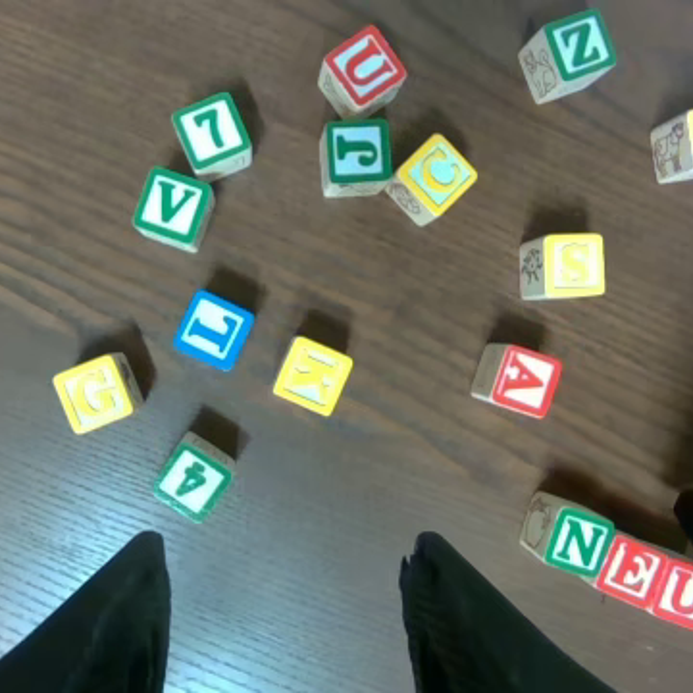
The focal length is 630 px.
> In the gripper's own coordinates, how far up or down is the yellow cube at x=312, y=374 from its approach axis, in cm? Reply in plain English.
The gripper's vertical error to the yellow cube at x=312, y=374, expressed in its own frame, is 7.1 cm down.
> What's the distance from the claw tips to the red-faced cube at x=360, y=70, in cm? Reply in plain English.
The gap between the jaw tips and the red-faced cube at x=360, y=70 is about 26.4 cm.
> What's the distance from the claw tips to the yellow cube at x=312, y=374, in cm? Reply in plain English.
The gap between the jaw tips and the yellow cube at x=312, y=374 is about 20.6 cm.
